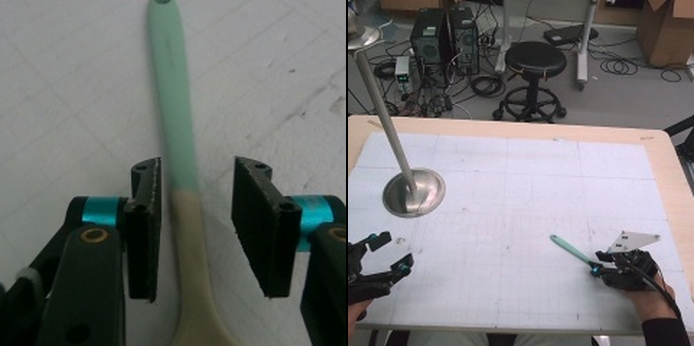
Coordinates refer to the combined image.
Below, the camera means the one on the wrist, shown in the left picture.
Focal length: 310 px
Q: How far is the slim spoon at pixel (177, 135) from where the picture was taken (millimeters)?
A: It's roughly 125 millimeters from the lens.
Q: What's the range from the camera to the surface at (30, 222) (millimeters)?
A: Roughly 111 millimeters.
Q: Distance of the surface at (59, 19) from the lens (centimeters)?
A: 15.0 centimeters from the camera.
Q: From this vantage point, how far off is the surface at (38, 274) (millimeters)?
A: 66 millimeters, roughly.
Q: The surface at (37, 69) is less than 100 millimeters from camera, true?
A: Nope.
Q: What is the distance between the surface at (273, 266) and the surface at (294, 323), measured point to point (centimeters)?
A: Somewhere around 4.3 centimeters.
